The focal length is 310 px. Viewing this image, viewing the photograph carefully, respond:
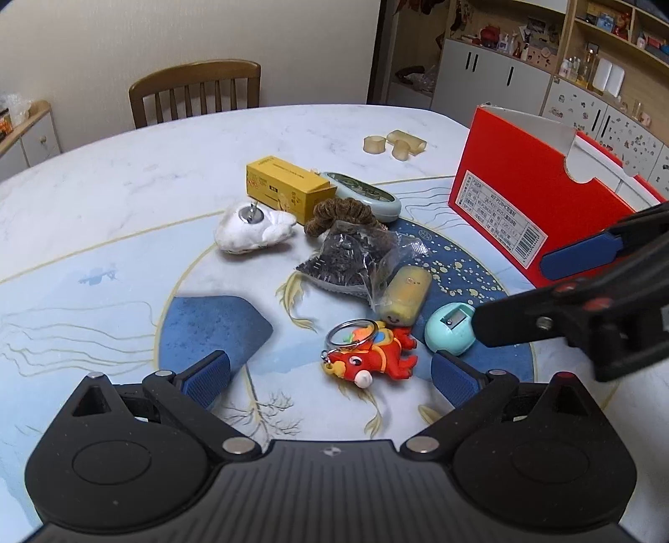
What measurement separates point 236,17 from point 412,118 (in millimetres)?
814

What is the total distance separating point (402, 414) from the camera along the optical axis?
0.152 m

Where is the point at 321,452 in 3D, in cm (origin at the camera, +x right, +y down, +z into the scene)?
(-0.2, 3.7, 5.9)

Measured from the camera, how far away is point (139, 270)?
203 millimetres

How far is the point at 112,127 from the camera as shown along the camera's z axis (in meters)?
0.827

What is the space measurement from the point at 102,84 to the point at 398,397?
4.009ft

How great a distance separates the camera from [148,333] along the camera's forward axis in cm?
16.9

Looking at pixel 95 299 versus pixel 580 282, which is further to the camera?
pixel 95 299

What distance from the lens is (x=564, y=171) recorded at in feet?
0.577

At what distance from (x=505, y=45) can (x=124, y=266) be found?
2.829m

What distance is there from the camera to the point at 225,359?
0.439 ft

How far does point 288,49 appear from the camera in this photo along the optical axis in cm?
94.2

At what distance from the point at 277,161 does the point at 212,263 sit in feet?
0.368

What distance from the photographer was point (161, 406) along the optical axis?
0.072 metres

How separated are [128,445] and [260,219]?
7.26 inches

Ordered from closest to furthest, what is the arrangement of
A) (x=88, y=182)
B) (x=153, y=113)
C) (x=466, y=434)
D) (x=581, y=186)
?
(x=466, y=434), (x=581, y=186), (x=88, y=182), (x=153, y=113)

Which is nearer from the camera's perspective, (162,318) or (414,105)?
(162,318)

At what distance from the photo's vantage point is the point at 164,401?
0.073 m

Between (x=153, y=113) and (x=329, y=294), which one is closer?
(x=329, y=294)

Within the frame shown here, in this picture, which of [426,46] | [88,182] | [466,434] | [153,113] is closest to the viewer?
[466,434]

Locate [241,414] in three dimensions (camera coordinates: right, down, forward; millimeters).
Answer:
(-46, 69, 144)

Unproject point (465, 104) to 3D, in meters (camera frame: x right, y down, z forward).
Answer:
(1.038, -1.350, 2.007)

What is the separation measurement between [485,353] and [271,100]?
1.209m
